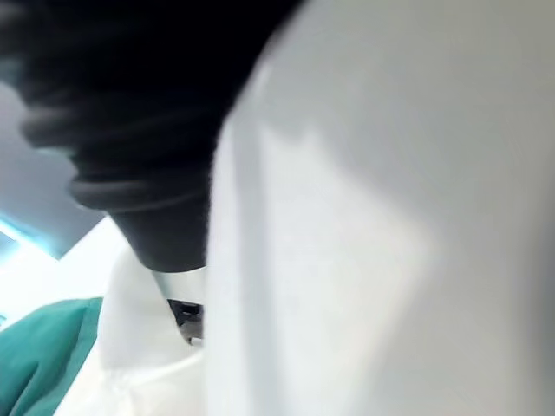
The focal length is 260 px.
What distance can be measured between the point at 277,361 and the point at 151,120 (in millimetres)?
50

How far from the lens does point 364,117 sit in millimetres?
49

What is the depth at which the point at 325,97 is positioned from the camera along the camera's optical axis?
0.05 metres

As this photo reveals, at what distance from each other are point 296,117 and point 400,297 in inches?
1.56

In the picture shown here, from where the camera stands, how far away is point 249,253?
0.06 meters

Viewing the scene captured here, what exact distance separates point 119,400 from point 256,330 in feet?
0.34

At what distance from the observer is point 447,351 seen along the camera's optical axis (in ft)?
0.14

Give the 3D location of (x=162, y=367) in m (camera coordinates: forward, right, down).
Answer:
(0.110, -0.045, 0.063)

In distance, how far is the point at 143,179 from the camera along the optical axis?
5.2 centimetres

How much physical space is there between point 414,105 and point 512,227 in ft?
0.09

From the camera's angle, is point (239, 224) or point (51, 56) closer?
point (51, 56)

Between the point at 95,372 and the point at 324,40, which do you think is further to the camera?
the point at 95,372

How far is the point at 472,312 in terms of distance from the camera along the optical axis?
0.143 ft

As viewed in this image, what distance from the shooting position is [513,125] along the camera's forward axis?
0.04 m

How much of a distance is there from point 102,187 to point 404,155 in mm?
58

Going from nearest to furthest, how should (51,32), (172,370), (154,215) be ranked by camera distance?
(51,32), (154,215), (172,370)

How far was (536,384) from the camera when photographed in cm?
5.3

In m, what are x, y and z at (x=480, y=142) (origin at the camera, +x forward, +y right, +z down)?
(0.044, 0.036, -0.013)

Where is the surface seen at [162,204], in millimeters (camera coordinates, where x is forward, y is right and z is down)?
(57, -23, -3)

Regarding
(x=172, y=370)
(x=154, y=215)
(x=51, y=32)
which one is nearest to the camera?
(x=51, y=32)

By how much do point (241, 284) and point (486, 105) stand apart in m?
0.06

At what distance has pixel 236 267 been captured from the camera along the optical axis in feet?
0.20
